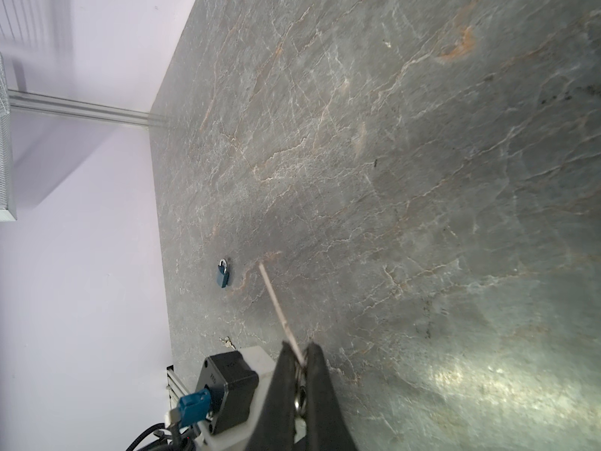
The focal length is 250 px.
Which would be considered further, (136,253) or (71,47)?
(136,253)

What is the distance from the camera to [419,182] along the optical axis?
0.165m

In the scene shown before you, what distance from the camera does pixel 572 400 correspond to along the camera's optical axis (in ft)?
0.399

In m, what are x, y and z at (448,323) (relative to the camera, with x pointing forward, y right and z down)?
(0.159, 0.091, 0.056)

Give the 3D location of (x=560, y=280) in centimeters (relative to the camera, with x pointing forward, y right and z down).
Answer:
(12.0, 12.2, 2.4)

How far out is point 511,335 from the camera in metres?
0.136

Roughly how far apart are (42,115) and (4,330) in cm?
49.9

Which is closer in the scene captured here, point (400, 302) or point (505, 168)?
point (505, 168)

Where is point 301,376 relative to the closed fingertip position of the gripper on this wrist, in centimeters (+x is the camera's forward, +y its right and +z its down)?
(0.8, 0.2, 0.9)

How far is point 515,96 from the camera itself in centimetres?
12.5

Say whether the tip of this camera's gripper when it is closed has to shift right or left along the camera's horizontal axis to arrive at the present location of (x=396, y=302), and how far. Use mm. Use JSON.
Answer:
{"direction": "right", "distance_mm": 71}

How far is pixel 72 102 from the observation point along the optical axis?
67.3cm

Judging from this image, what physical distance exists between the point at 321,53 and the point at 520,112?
0.512ft

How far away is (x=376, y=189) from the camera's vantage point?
0.188 metres

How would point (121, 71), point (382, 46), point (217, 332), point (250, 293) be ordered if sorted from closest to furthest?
point (382, 46), point (250, 293), point (217, 332), point (121, 71)

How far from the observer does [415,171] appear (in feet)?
0.543

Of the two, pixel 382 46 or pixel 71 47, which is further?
pixel 71 47

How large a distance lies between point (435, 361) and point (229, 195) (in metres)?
0.308

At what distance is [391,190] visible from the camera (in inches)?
7.05

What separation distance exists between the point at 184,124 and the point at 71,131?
0.444 metres

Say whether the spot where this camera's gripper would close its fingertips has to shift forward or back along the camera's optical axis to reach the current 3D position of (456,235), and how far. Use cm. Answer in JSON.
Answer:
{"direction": "forward", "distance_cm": 5.5}

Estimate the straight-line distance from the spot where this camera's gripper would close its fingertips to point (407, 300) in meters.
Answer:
0.111

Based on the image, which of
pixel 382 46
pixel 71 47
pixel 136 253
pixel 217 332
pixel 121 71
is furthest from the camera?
pixel 136 253

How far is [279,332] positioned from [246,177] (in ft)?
0.606

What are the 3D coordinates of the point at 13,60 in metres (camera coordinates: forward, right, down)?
(0.529, -0.619, -0.332)

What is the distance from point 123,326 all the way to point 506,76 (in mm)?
897

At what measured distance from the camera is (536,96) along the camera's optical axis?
0.120 meters
